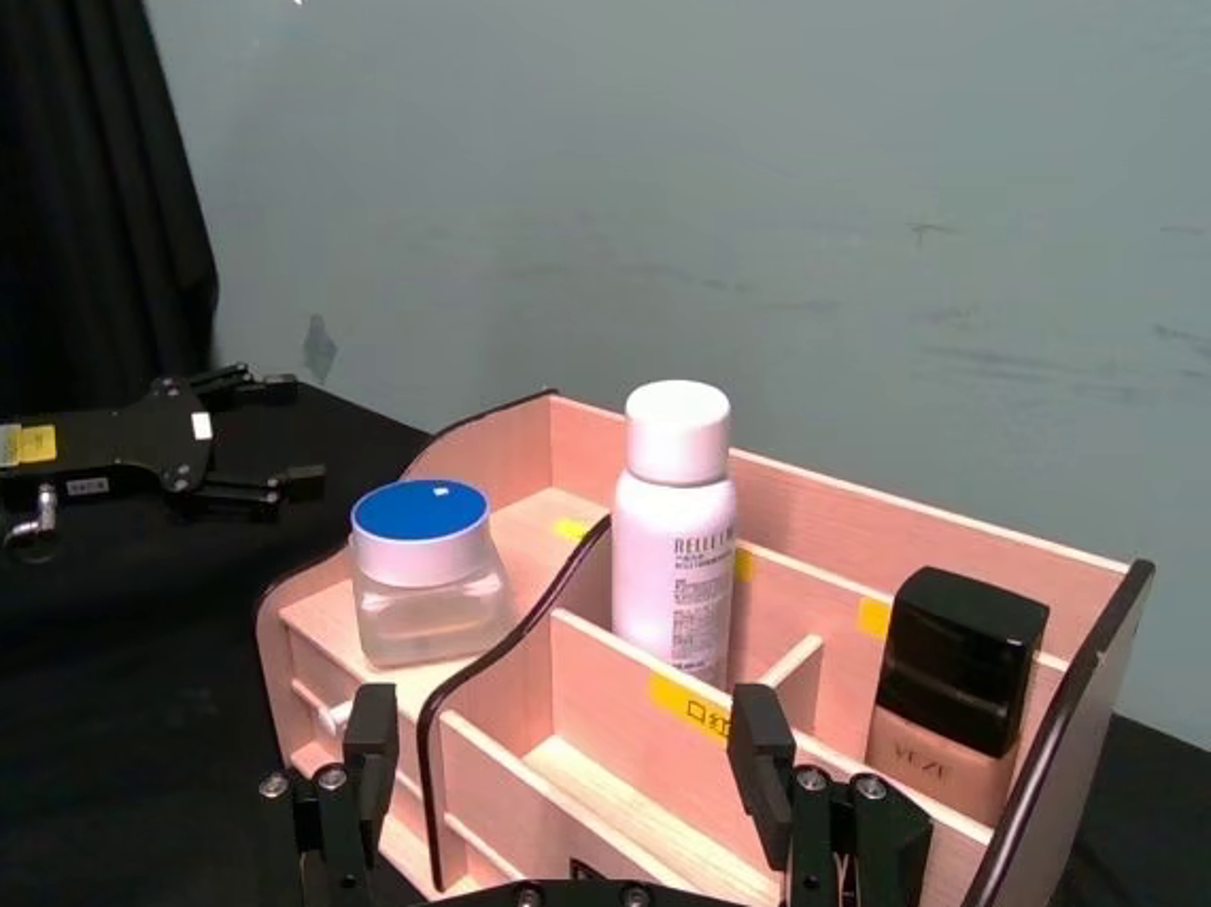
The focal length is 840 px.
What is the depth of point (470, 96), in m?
0.616
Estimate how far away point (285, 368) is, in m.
0.956
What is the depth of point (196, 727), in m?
0.418
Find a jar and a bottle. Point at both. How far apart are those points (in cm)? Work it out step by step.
Jar: pixel (430, 578), depth ≈ 30.9 cm
Bottle: pixel (674, 489), depth ≈ 28.0 cm
Offset across the image ≈ 9.1 cm
Depth offset = 30.9 − 28.0 = 2.9 cm
Straight-line distance = √(offset across the image² + depth offset²) = √(9.1² + 2.9²) = 9.6 cm
